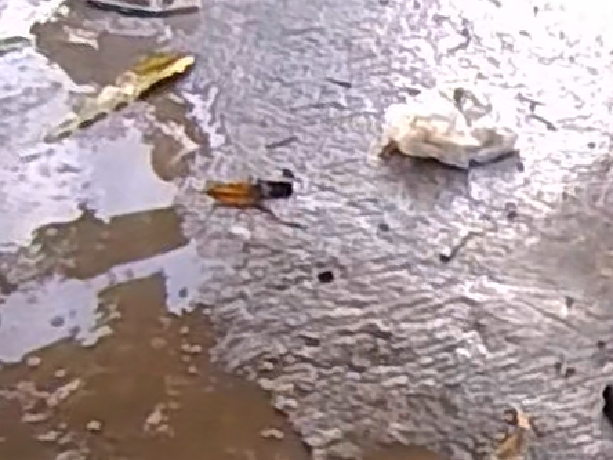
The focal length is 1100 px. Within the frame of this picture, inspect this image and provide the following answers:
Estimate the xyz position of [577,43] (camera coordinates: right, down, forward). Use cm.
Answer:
(32.8, -22.6, 128.9)

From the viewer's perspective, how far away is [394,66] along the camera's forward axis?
1282 mm

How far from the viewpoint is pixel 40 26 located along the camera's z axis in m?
1.379

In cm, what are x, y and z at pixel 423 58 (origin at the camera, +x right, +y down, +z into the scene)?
(13.8, -20.3, 128.7)

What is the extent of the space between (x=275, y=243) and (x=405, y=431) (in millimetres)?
252

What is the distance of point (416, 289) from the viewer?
104.2 centimetres

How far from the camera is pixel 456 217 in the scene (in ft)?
3.631

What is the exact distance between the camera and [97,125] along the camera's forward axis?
1252 millimetres

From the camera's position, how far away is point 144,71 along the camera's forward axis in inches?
51.47

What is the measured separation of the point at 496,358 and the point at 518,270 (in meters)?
0.108

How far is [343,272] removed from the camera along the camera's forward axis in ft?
3.494

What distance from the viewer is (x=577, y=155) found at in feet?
3.793

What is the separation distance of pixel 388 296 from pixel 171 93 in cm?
39.4

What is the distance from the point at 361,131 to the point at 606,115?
0.912 feet

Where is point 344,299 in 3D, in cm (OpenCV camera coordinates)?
(3.8, 6.4, 104.4)

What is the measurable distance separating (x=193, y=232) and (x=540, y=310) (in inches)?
13.93

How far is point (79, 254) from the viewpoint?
1124 mm

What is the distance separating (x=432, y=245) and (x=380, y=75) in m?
0.277
